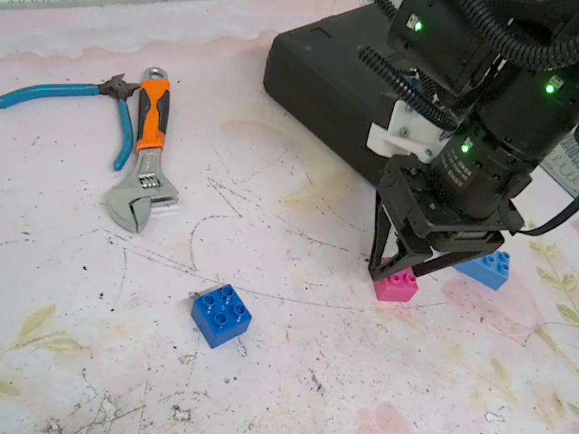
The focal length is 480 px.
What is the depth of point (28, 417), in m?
0.286
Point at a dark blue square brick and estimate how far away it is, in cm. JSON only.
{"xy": [219, 311], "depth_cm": 34.0}
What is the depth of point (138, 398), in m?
0.313
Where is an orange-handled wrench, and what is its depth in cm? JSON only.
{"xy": [153, 109], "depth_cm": 44.8}
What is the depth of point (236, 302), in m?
0.352
